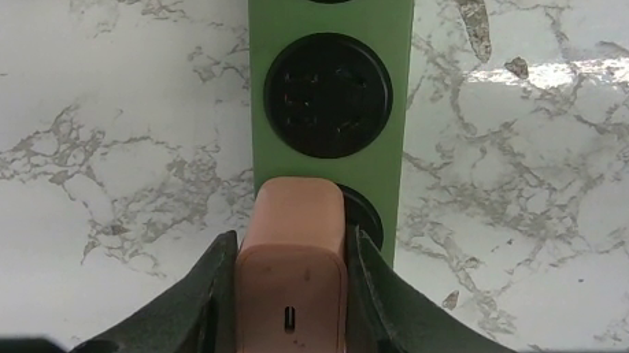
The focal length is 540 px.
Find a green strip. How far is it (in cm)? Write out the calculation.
Pixel: (377, 18)
Opposite edges: (251, 62), (407, 62)
Apparent size = 407 - 251 = 156 px
Actual size ~ 4.4 cm
Depth = focal length * actual size / apparent size = 540 * 4.4 / 156 = 15.2 cm
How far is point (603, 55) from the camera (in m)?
0.17
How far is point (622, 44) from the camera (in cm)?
16.7
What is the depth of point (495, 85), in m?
0.18
